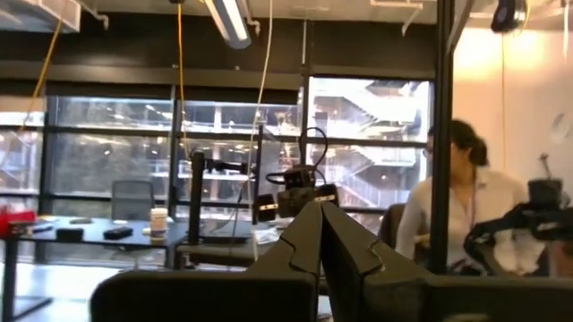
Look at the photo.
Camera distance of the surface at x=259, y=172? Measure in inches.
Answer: 45.7
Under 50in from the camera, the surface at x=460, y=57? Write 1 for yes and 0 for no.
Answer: 0
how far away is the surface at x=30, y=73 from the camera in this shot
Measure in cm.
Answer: 345.3
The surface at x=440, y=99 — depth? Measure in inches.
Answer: 27.6
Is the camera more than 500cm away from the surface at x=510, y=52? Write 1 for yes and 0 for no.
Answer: 0
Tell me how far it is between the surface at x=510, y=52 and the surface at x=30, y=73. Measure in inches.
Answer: 196.9
